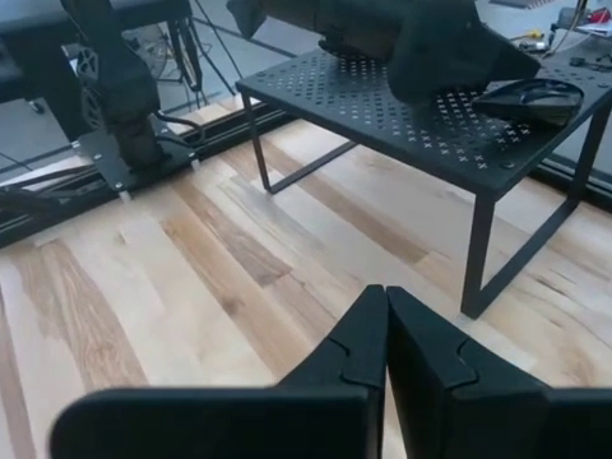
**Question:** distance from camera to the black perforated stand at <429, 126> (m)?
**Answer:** 0.347 m

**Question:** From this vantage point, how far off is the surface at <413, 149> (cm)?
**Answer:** 32.2 cm

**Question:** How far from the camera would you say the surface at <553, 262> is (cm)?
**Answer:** 40.9 cm

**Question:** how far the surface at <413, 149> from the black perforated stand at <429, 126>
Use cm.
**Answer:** 4.1 cm

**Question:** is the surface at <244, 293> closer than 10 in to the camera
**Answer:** no

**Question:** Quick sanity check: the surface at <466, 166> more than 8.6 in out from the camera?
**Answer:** yes

